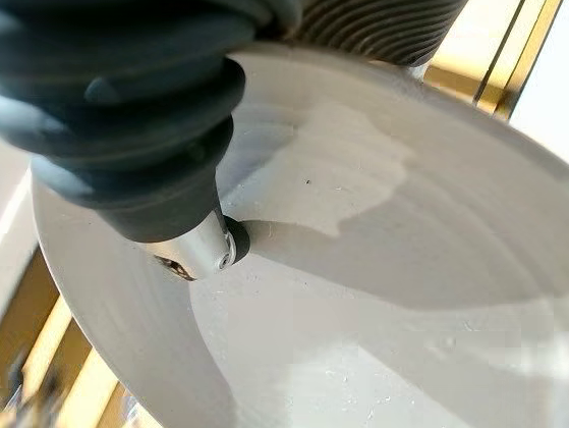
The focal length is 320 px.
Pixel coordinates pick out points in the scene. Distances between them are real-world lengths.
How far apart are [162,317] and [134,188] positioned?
12.0 centimetres

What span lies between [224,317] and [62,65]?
13.7 cm

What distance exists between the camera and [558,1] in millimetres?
623

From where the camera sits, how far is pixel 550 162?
0.068 metres

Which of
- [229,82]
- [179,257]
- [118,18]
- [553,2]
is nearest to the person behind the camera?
[118,18]

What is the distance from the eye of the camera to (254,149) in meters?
0.124

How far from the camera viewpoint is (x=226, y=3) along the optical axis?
6.0 cm

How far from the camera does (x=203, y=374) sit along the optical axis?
175mm

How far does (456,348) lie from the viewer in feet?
0.480

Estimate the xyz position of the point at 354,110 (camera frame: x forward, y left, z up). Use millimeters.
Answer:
(87, -18, 27)

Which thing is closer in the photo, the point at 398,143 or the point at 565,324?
the point at 398,143

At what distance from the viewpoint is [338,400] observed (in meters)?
0.153

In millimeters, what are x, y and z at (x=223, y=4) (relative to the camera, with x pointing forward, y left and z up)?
(60, 11, 37)

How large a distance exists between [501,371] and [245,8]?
0.575ft

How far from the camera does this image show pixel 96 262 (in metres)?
0.158

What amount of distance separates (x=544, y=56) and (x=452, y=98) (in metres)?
0.746

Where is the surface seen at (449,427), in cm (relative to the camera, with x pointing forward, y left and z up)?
(15.2, -7.9, -10.3)

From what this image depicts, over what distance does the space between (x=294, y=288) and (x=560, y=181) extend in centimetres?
10.0

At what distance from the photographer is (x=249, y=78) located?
88 millimetres

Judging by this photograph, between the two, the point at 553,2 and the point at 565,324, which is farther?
the point at 553,2

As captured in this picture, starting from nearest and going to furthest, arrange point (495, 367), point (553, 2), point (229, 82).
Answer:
1. point (229, 82)
2. point (495, 367)
3. point (553, 2)

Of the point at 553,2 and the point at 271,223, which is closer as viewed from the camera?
the point at 271,223

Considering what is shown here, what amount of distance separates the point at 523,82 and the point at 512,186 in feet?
2.302
